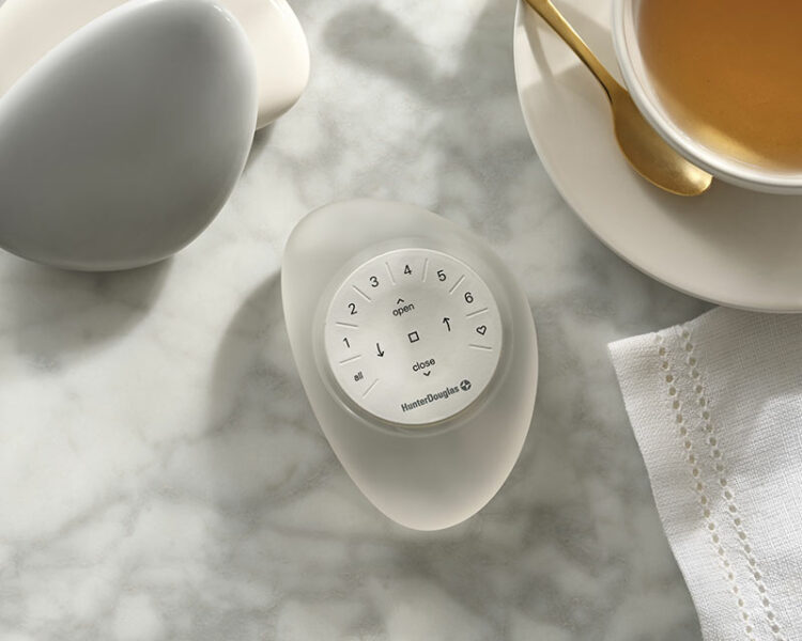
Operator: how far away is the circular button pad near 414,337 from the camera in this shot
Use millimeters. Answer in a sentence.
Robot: The camera is separated from the circular button pad near 414,337 by 446 mm.
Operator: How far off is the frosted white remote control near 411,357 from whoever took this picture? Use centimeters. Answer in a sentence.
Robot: The estimated depth of the frosted white remote control near 411,357 from the camera is 44.6 cm.
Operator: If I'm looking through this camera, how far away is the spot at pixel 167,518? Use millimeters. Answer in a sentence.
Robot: In camera coordinates, the spot at pixel 167,518 has a depth of 479 mm.
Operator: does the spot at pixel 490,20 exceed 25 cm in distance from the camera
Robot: Yep.
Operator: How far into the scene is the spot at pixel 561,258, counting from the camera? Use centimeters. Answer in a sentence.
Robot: From the lens, the spot at pixel 561,258 is about 48.8 cm away.
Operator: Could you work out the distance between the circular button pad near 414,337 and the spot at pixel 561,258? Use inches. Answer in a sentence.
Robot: The Euclidean distance from the circular button pad near 414,337 to the spot at pixel 561,258 measures 2.6 in.
